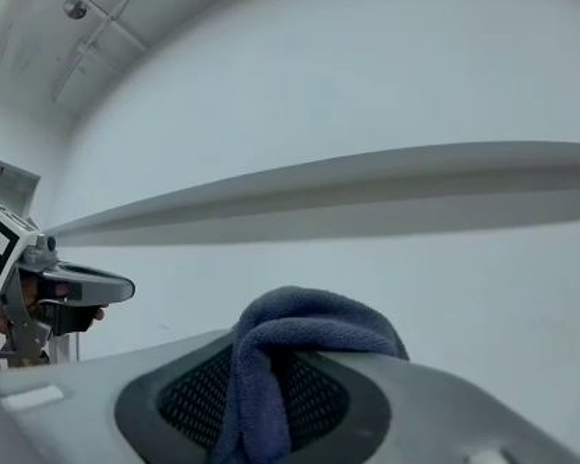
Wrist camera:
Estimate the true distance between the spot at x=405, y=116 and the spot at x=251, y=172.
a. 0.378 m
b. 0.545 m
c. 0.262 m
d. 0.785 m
a
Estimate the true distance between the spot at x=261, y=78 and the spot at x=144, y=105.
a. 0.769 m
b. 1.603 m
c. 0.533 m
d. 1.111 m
a
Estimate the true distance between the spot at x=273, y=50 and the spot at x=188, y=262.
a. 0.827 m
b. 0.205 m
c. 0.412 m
a
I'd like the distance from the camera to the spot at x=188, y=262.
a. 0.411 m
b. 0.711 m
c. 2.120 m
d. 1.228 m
b
